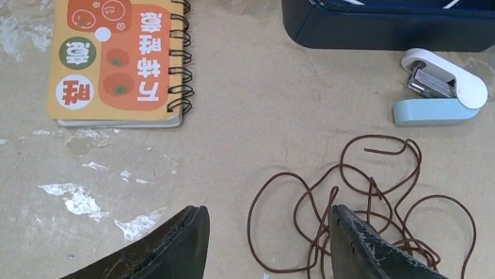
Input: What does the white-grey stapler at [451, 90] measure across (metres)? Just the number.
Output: 0.056
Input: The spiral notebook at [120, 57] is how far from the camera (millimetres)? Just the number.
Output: 256
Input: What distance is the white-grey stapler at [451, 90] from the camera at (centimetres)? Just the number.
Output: 29.7
